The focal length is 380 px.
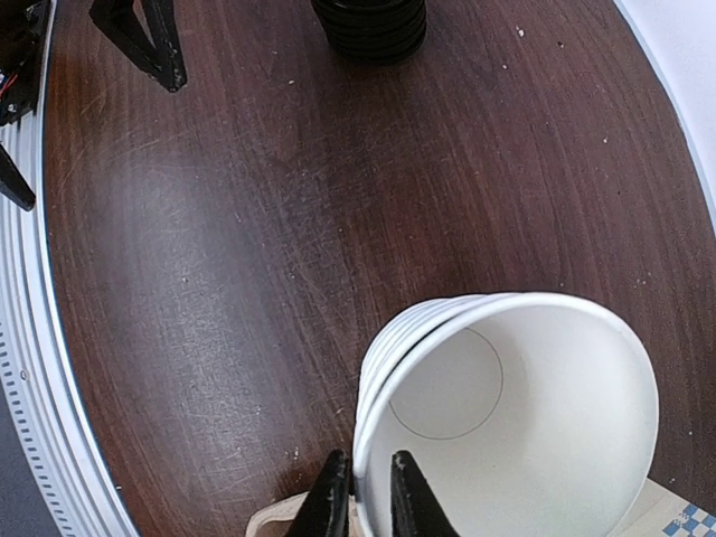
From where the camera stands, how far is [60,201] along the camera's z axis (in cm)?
29.8

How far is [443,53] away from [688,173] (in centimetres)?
30.7

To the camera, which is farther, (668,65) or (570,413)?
(668,65)

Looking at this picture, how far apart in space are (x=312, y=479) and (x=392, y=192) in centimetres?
24.9

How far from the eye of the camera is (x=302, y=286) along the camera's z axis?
11.65 inches

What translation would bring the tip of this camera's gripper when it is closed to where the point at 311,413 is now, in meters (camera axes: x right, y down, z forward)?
(-0.044, 0.064, 0.197)

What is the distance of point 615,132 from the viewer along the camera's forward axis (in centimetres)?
31.0

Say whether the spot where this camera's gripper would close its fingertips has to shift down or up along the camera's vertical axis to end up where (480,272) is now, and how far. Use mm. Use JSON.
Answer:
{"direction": "up", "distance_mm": 49}

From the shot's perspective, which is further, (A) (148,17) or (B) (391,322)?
(B) (391,322)

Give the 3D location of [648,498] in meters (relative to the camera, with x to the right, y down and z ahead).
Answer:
(0.249, 0.203, 0.223)

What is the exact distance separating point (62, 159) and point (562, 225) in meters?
0.50

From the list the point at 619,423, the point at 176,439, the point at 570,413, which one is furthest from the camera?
the point at 176,439

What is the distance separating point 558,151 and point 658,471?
1.190 ft

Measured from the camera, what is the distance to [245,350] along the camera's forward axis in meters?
0.29

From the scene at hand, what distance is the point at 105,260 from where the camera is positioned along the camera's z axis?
29.5 cm

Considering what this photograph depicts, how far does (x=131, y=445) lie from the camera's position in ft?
0.93

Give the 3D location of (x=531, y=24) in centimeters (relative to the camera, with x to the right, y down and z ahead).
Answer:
(17.7, -25.5, 31.7)

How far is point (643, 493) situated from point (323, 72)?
0.48 m

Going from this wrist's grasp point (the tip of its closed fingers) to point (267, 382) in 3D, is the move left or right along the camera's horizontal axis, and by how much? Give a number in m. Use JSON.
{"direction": "left", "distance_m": 0.079}

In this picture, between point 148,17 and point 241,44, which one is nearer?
point 148,17

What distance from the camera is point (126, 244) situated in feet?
0.97

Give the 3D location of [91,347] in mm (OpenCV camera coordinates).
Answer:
(-257, 77, 289)

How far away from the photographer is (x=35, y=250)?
0.962 ft

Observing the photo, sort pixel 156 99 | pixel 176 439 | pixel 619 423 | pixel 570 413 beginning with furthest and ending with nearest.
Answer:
pixel 156 99
pixel 176 439
pixel 570 413
pixel 619 423

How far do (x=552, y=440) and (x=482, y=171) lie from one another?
23.7 cm

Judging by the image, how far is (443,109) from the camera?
12.11 inches

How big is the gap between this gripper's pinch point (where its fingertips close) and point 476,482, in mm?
64
